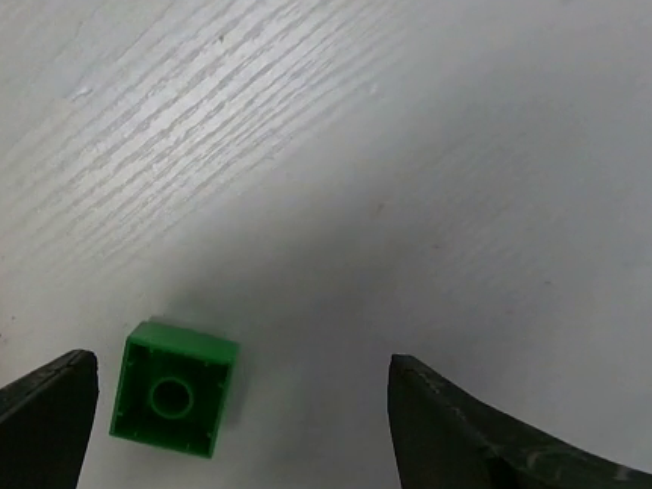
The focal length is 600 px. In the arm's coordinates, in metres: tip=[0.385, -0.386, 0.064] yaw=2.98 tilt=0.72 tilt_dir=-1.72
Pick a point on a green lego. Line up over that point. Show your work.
Green lego: at (176, 368)
Spot straight below the gripper: (247, 328)
Error right in the image ~ -0.021 m
Error up in the image ~ -0.008 m
Image right, in the arm's axes = (cos(yaw), sin(yaw)) = (cos(2.98), sin(2.98)) = (-0.987, 0.161)
Image up, in the arm's axes = (-sin(yaw), cos(yaw)) = (-0.161, -0.987)
Move = error right * image right + error up * image up = -0.021 * (-0.987, 0.161) + (-0.008) * (-0.161, -0.987) = (0.022, 0.005) m
New position = tip + move = (0.385, -0.386) + (0.022, 0.005) = (0.407, -0.381) m
Distance to move = sqrt(0.022**2 + 0.005**2) = 0.023 m
Lined up to begin with (within 0.02 m)? 0.023 >= 0.02, so no
